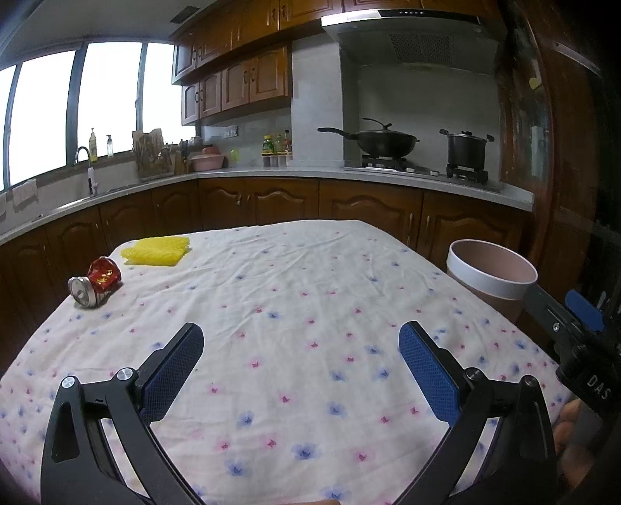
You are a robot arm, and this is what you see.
The white floral cloth seen at x=295, y=295 is how far from the camera?
Answer:
308 millimeters
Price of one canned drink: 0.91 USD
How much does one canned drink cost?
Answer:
One canned drink costs 0.91 USD.
Give me the depth of the pot seen at x=466, y=146.
Answer:
800 millimeters
distance point x=158, y=369 and the wok seen at x=382, y=140
Answer:
1180 millimeters
Depth check: which is nearer the camera, the crushed red can seen at x=97, y=282 or the yellow crumpled sheet seen at x=157, y=251?
Answer:
the crushed red can
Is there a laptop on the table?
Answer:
No
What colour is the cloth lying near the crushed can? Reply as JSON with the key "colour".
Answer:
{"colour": "yellow"}
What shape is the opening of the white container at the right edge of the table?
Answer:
Round
